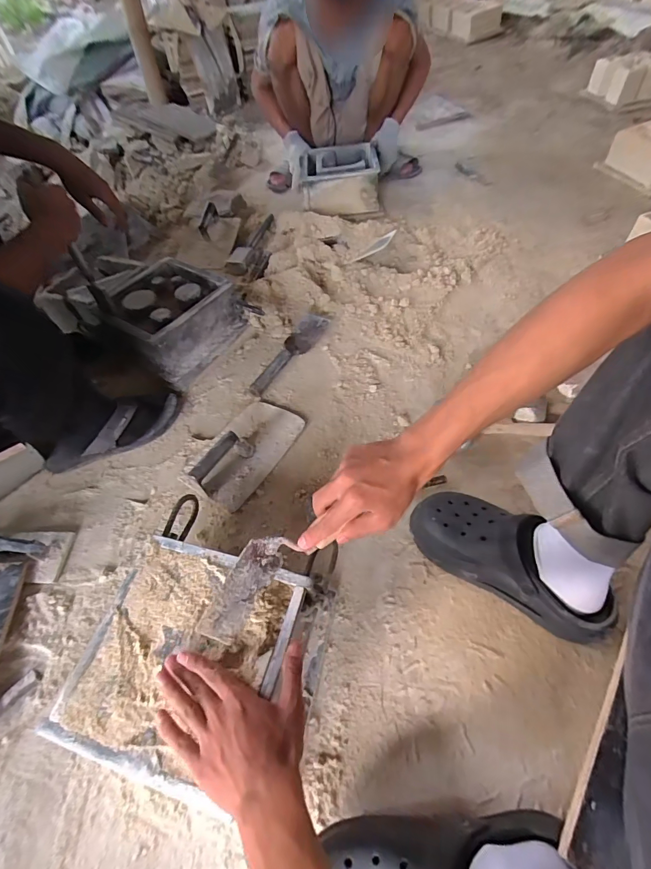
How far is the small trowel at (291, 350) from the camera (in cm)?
88.7
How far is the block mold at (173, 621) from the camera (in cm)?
51.5
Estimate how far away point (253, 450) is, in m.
0.691
